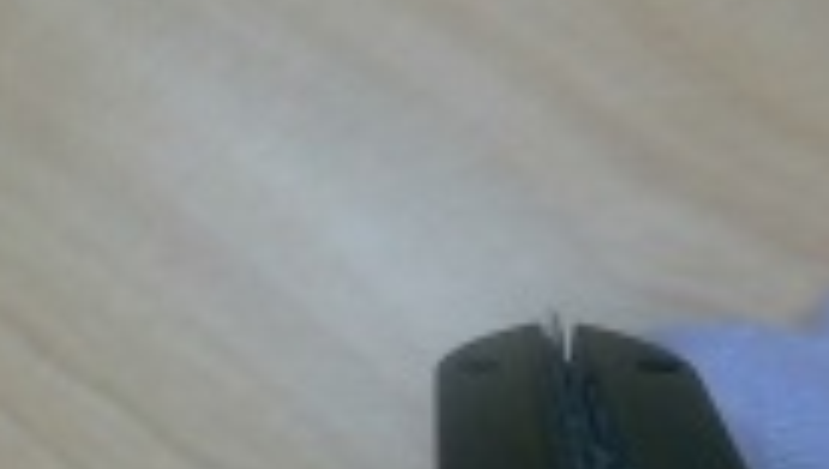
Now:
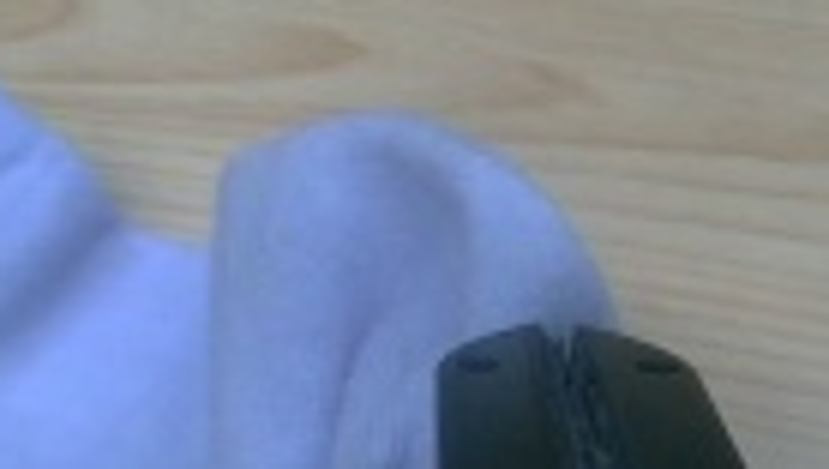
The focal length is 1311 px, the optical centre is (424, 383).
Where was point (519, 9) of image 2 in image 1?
out of view
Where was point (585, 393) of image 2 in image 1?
on the gripper
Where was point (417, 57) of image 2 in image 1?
out of view
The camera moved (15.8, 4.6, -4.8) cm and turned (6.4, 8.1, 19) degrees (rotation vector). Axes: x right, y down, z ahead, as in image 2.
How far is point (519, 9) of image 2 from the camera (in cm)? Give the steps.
Same point in image 1: out of view, so can't triangulate
Depth ≈ 21.7 cm
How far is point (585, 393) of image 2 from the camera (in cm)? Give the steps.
Same point in image 1: it moves with the camera, so can't triangulate
Depth ≈ 10.7 cm
